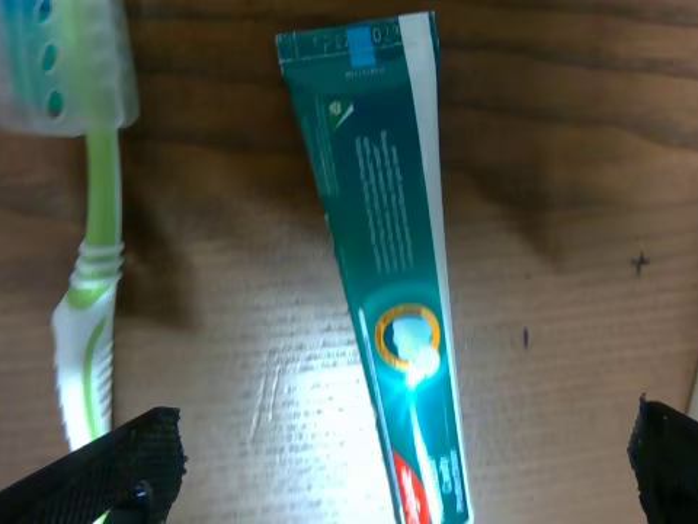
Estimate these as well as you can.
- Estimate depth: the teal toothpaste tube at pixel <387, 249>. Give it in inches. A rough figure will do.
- About 4 in.
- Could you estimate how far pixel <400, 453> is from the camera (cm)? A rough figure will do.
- It's roughly 11 cm from the lens.
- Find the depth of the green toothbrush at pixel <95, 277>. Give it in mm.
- It's 104 mm away.
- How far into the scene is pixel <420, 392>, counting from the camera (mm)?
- Depth: 107 mm.
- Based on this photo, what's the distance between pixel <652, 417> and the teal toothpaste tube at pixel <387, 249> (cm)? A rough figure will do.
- I get 6 cm.
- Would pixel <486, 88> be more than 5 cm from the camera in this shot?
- Yep.
